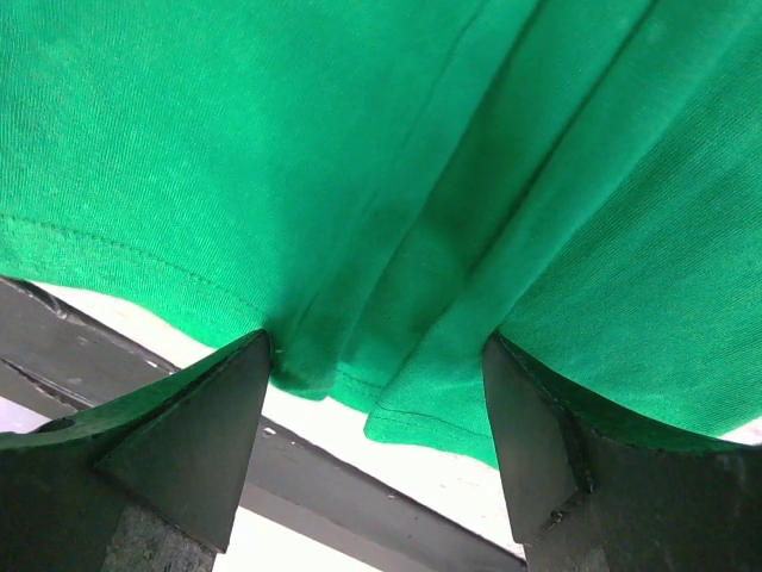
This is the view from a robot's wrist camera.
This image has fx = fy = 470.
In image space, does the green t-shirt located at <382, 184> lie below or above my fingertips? Above
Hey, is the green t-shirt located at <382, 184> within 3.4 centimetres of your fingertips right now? No
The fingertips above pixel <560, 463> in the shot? Yes
